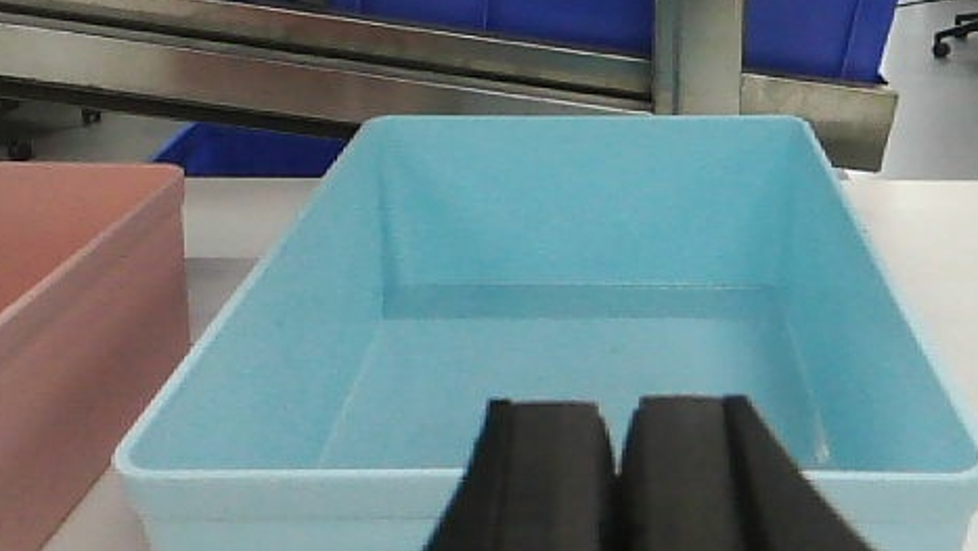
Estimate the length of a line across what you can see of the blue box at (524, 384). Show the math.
Physical size ≈ 25.3 cm
Edges: (118, 464), (903, 311)
Apparent size = √((903 − 118)² + (464 − 311)²) = 800 px
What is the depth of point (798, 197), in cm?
52.4
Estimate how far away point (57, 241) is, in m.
0.48
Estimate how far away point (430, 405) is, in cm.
47.5
